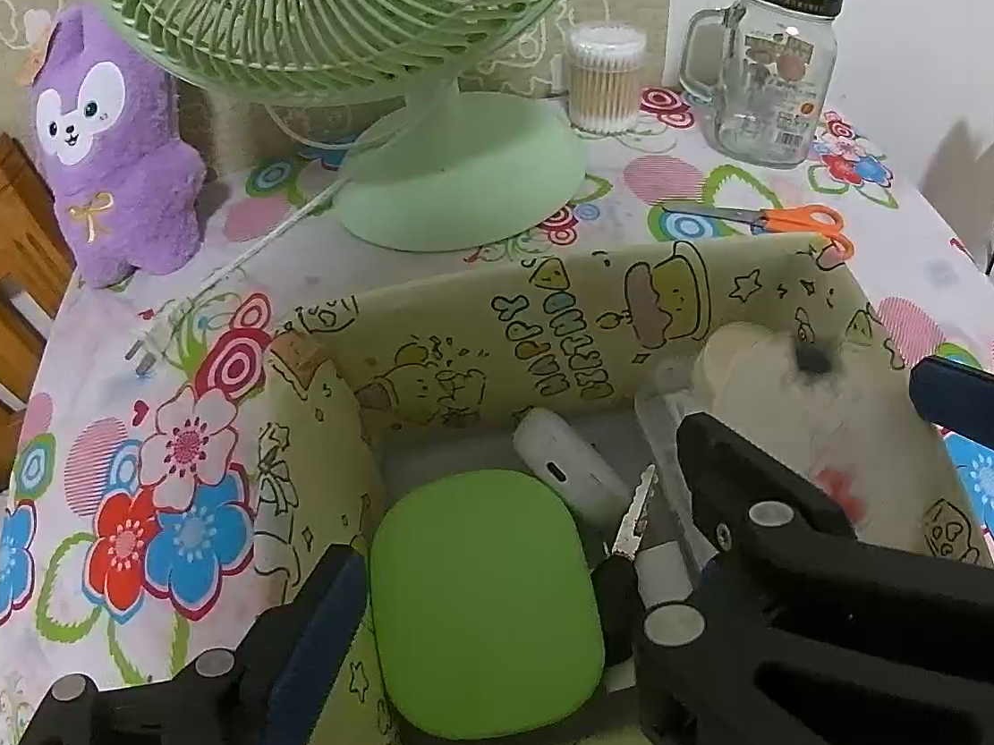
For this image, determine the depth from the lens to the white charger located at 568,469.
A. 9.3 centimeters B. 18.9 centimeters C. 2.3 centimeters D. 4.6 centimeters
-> B.
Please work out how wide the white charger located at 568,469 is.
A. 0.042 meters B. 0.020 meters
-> B.
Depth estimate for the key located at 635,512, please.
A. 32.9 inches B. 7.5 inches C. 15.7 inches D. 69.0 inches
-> B.
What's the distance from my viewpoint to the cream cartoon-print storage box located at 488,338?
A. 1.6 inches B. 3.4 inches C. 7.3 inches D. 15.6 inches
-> C.
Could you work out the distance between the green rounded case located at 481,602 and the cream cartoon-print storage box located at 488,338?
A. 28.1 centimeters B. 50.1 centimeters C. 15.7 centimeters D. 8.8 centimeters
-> D.
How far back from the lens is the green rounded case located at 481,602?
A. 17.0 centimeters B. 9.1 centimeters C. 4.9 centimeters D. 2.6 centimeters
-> A.
